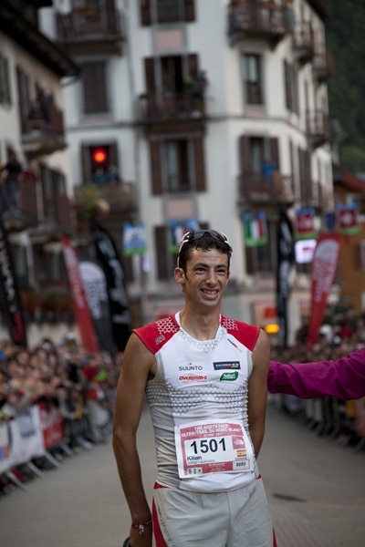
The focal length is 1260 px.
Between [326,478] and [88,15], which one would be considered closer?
[326,478]

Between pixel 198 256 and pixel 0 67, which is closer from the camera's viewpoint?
pixel 198 256

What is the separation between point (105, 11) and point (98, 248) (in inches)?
954

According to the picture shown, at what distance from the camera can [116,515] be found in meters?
12.6

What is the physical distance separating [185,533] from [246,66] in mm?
48764

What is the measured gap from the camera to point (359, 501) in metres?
13.5

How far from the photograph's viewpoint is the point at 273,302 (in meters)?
51.7

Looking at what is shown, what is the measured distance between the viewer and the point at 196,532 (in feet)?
16.4

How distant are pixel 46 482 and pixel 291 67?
134 feet

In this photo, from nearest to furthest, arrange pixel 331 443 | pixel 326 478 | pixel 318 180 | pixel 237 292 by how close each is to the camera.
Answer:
pixel 326 478 < pixel 331 443 < pixel 237 292 < pixel 318 180

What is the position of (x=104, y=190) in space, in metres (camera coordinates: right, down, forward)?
(-3.17, -3.39, 51.25)

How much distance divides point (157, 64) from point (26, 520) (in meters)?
40.4

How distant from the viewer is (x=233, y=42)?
51938 millimetres

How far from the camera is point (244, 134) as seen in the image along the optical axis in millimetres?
52219

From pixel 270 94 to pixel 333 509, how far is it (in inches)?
1640

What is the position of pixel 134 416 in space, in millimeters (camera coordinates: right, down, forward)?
(-197, 589, 5195)

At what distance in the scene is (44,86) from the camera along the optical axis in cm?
4153

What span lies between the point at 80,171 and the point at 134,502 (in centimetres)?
4727

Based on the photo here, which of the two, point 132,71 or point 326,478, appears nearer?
point 326,478

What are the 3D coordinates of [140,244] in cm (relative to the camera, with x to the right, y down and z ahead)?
(-148, -103, 4503)

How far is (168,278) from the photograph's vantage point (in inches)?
2031

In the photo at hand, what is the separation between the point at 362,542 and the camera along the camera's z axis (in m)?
10.4

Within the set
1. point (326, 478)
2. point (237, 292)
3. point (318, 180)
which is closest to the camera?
point (326, 478)
